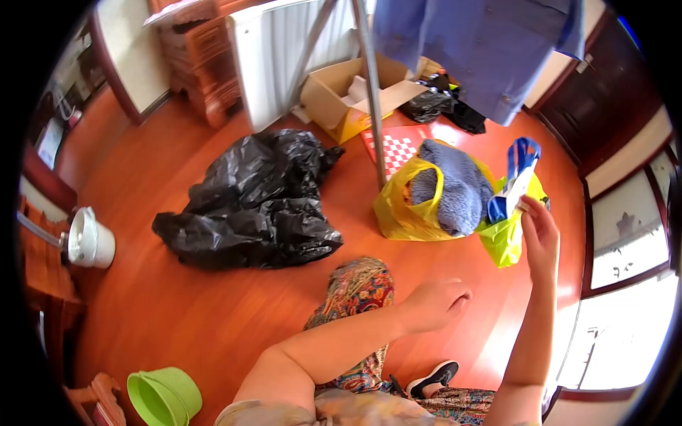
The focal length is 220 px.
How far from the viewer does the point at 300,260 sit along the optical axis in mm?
699

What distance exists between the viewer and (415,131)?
3.467ft

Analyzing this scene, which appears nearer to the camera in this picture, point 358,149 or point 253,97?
point 253,97

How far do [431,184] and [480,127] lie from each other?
1037 mm

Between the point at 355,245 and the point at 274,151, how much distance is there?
18.11 inches

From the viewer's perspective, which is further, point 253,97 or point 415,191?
point 253,97

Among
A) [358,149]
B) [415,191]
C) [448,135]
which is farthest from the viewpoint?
[448,135]

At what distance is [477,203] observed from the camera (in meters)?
0.52

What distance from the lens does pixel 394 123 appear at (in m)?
1.04

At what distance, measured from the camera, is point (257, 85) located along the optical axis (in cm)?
64.2

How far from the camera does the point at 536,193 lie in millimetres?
617

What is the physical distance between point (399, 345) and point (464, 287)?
21.10 inches

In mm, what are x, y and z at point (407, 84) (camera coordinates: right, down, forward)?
(247, -617, 822)

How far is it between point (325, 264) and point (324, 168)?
1.153 ft

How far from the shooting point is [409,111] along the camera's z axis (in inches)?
40.91

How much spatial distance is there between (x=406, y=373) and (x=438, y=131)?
1.19 meters

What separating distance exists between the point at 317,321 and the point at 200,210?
60.4 cm

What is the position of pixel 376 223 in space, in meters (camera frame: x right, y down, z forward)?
(0.092, 0.007, 0.834)

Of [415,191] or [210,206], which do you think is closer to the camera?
[415,191]

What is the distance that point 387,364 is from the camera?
2.194 ft

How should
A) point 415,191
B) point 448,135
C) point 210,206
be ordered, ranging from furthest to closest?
point 448,135, point 210,206, point 415,191

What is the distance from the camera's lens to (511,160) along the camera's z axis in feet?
1.43

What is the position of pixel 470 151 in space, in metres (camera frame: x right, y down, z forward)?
(0.702, -0.418, 1.119)
